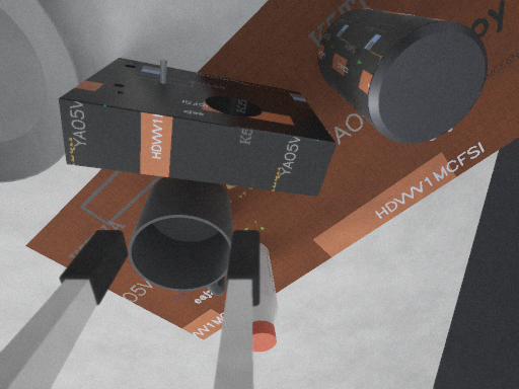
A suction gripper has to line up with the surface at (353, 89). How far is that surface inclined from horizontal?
about 90 deg
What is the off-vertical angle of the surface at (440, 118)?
about 90 deg
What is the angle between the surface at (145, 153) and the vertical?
about 90 deg
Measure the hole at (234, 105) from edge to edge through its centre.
about 3.9 centimeters
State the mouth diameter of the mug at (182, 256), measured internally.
about 8.6 centimeters
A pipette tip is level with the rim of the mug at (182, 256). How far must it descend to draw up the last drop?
about 6.7 centimeters
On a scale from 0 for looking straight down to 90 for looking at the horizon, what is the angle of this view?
about 33 deg
